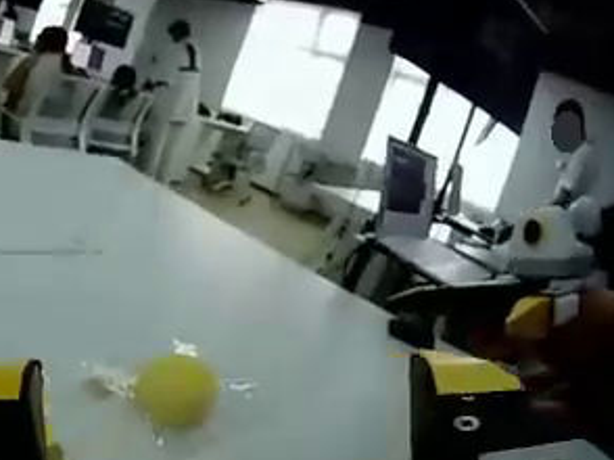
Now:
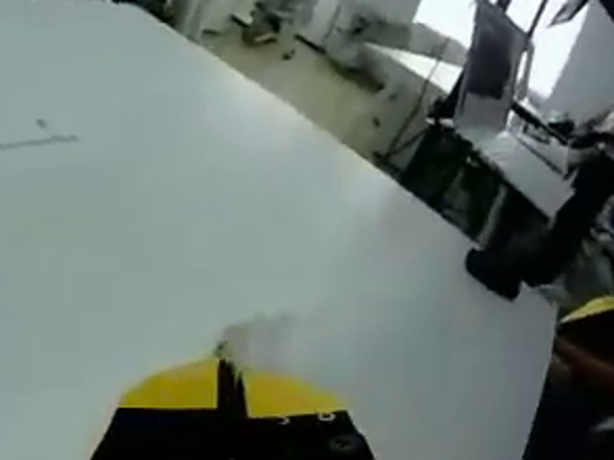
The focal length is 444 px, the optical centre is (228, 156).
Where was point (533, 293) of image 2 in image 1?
[451, 349]
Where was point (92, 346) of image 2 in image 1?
[138, 357]
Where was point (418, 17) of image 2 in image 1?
[365, 155]
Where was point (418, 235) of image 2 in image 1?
[349, 315]
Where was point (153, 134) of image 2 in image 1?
[152, 252]
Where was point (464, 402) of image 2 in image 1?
[386, 403]
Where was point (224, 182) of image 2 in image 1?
[205, 282]
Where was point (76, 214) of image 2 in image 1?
[113, 293]
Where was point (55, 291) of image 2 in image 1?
[110, 330]
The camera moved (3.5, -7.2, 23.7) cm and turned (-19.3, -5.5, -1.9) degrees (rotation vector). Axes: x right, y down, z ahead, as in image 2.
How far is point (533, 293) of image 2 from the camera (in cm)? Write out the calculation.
Same point in image 1: (451, 349)
Lens distortion: too large to triangulate
Depth by eye ≈ 53.4 cm
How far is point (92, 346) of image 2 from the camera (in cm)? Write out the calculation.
Same point in image 1: (138, 357)
Lens distortion: too large to triangulate
Depth by eye ≈ 27.6 cm
